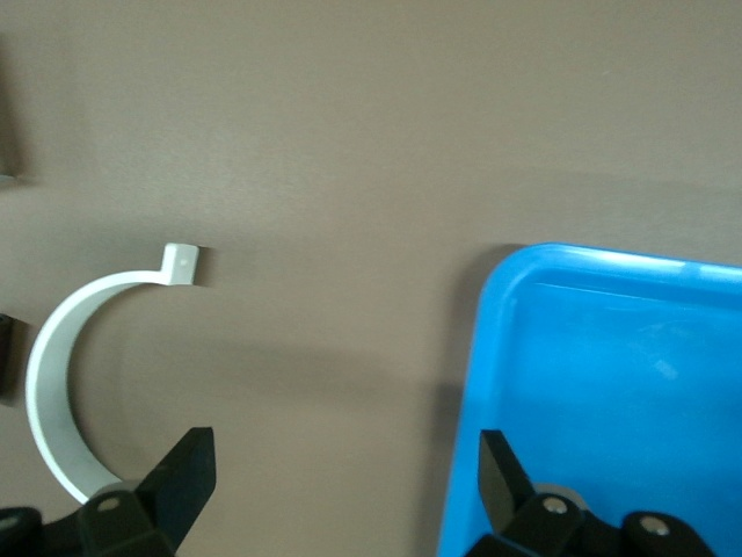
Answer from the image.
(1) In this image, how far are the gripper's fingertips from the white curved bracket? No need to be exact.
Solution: 23 cm.
